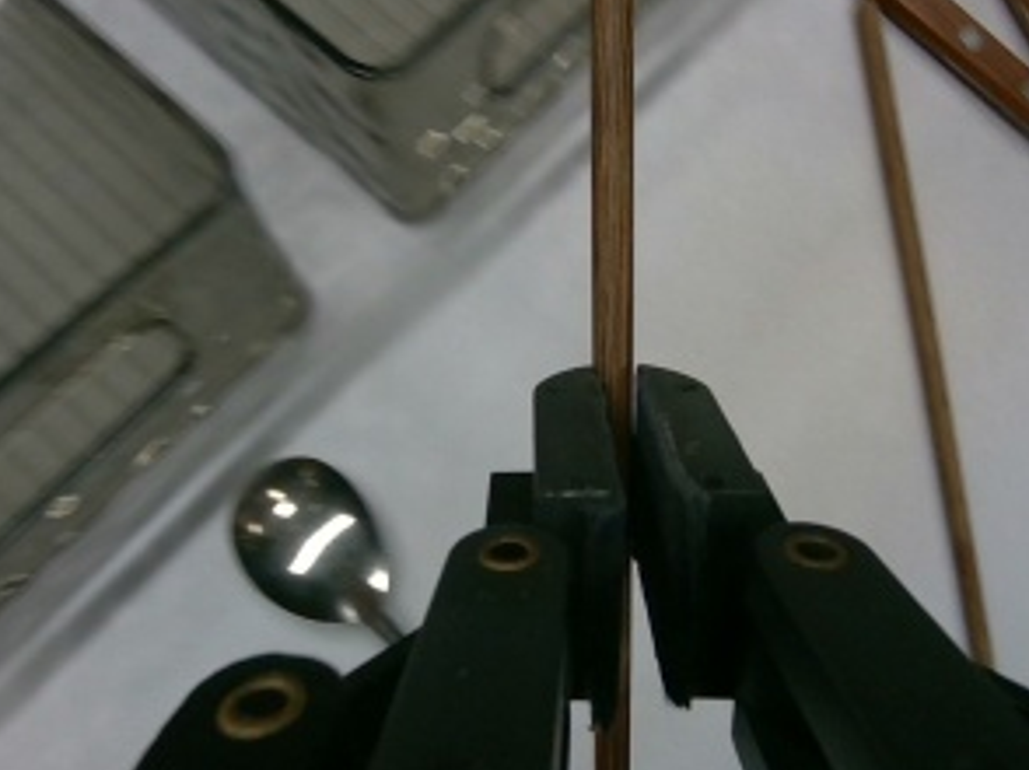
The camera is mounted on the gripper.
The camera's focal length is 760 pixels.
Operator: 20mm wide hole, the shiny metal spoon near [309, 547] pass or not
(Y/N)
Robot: N
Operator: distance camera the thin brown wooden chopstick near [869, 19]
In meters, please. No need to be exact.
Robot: 0.26
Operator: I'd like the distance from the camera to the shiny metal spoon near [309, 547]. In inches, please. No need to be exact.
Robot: 8
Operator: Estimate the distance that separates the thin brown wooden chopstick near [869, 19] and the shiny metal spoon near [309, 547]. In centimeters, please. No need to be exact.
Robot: 25
